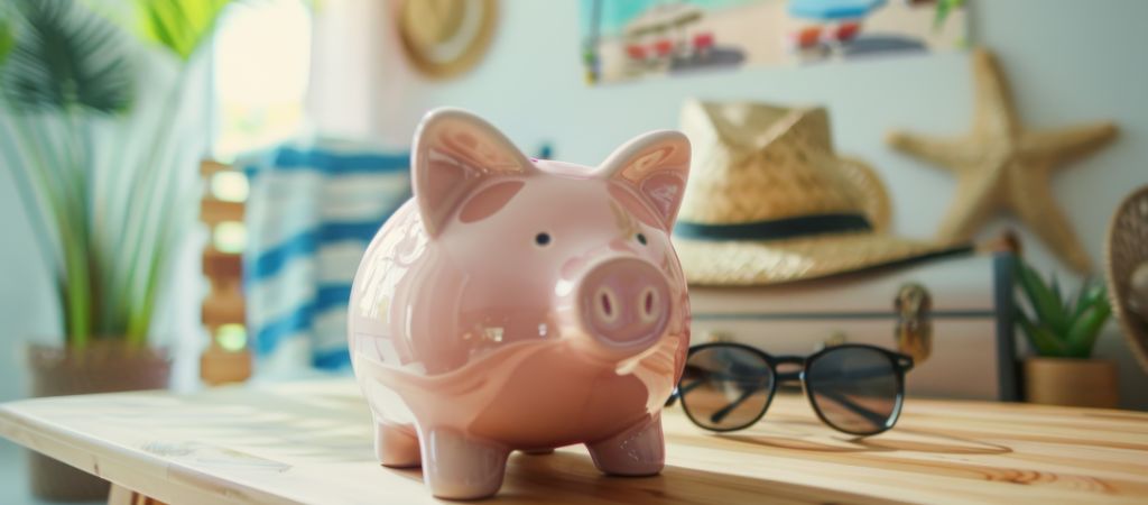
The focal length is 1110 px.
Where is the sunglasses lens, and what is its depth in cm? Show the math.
Pixel: (725, 386)
Opposite edges: (679, 393), (772, 380)
Size in pixels = sqrt((772 - 679)**2 + (393 - 380)**2) = 94 px
Actual size ~ 5.5 cm
Distance = focal length * actual size / size in pixels = 1110 * 5.5 / 94 = 64.9 cm
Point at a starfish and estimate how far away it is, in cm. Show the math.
Pixel: (1007, 165)
Opposite edges: (892, 132), (1090, 262)
Size in pixels = sqrt((1090 - 892)**2 + (262 - 132)**2) = 237 px
Actual size ~ 26.1 cm
Distance = focal length * actual size / size in pixels = 1110 * 26.1 / 237 = 122.2 cm
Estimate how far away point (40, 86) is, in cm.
149.7
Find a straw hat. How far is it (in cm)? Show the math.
Pixel: (779, 200)
Opposite edges: (692, 168), (968, 250)
Size in pixels = sqrt((968 - 692)**2 + (250 - 168)**2) = 288 px
Actual size ~ 26.8 cm
Distance = focal length * actual size / size in pixels = 1110 * 26.8 / 288 = 103.3 cm
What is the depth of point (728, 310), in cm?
100.8
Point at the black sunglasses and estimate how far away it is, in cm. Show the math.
Pixel: (820, 374)
Opposite edges: (677, 385), (903, 385)
Size in pixels = 903 - 677 = 226 px
Actual size ~ 13.1 cm
Distance = focal length * actual size / size in pixels = 1110 * 13.1 / 226 = 64.3 cm
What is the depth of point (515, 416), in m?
0.49
